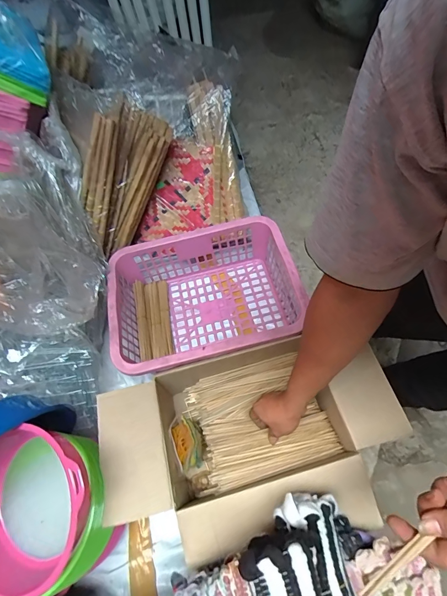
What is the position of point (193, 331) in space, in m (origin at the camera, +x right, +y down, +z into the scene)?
(-0.075, 0.084, 0.761)

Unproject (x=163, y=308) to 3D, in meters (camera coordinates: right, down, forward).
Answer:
(-0.155, 0.028, 0.784)

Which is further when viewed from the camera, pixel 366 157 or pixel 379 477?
pixel 379 477

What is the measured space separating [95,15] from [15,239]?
19.85 inches

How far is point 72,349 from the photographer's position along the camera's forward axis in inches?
23.03

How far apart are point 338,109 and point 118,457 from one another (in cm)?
199.9

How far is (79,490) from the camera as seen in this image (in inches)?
16.26

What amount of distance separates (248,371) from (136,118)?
0.566m

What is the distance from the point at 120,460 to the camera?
0.495 meters

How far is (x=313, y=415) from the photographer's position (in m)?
0.595

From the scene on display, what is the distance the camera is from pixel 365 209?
10.04 inches

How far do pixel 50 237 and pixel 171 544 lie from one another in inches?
23.92

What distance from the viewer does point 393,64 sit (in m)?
0.179

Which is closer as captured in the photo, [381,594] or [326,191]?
[381,594]

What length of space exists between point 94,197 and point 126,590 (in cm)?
74.1

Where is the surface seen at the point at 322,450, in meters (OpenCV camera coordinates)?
(0.177, 0.272, 0.547)

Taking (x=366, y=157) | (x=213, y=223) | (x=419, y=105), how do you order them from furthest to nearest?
(x=213, y=223), (x=366, y=157), (x=419, y=105)

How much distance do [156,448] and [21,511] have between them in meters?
0.219

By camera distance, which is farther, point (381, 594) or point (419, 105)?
point (381, 594)

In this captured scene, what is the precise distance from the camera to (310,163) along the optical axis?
156.0 centimetres

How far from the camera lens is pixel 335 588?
0.346m

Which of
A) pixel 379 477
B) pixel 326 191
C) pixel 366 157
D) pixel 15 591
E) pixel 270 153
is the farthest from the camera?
pixel 270 153

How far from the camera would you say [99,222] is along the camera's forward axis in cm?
68.2
